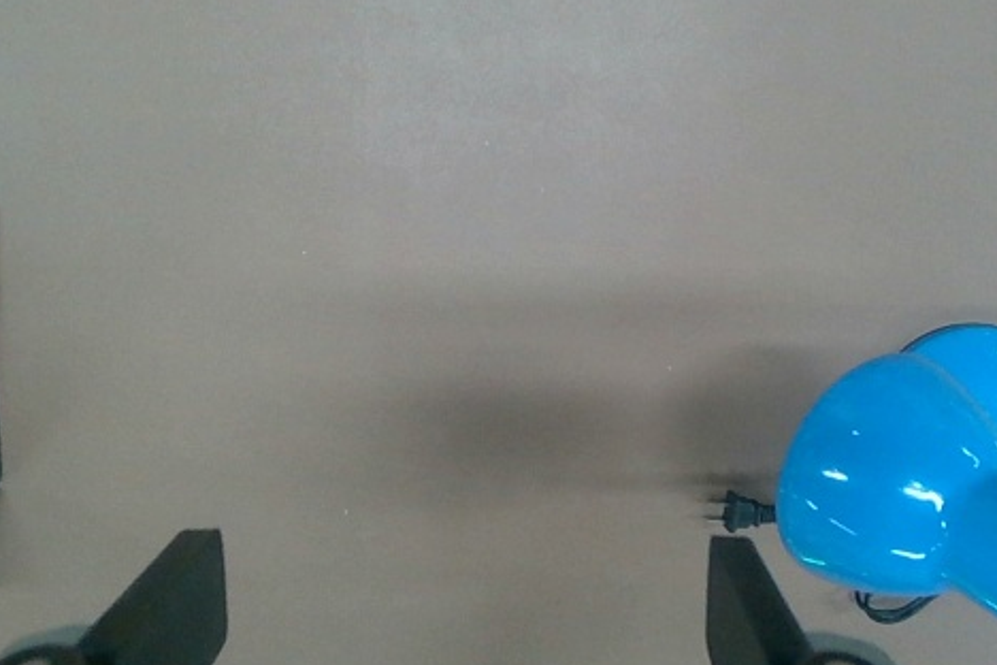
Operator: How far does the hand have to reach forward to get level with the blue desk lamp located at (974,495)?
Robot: Still 16 cm.
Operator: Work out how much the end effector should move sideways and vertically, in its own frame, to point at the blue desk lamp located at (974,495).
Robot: Move 19 cm right and 6 cm down.
